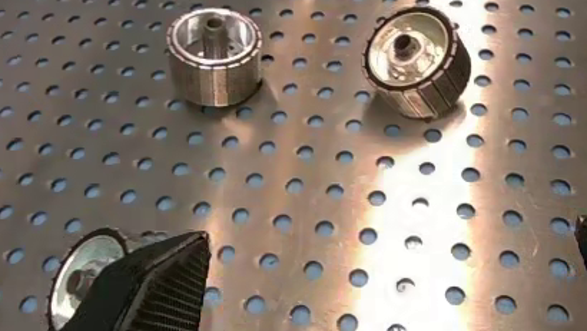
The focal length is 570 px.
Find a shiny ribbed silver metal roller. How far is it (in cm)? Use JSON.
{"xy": [415, 55], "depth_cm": 24.6}
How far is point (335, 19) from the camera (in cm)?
29.7
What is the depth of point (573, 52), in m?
0.270
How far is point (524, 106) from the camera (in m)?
0.253
